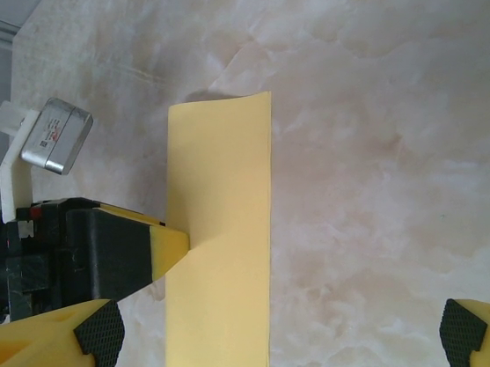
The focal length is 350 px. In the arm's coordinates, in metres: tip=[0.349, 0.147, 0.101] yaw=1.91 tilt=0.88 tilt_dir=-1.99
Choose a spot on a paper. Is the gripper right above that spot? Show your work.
Paper: at (220, 235)
Where the gripper would land: (408, 276)
Offset right in the image ~ -0.133 m
Offset up in the image ~ 0.017 m
Image right, in the arm's axes = (cos(yaw), sin(yaw)) = (cos(1.91), sin(1.91)) = (-0.333, 0.943)
Image up, in the arm's axes = (-sin(yaw), cos(yaw)) = (-0.943, -0.333)
Move = offset right * image right + offset up * image up = -0.133 * (-0.333, 0.943) + 0.017 * (-0.943, -0.333) = (0.028, -0.131) m
New position = tip + move = (0.349, 0.147) + (0.028, -0.131) = (0.377, 0.016) m
Length of the move = sqrt(0.028**2 + (-0.131)**2) = 0.134 m
Lined up (within 0.02 m)? 0.134 >= 0.02, so no
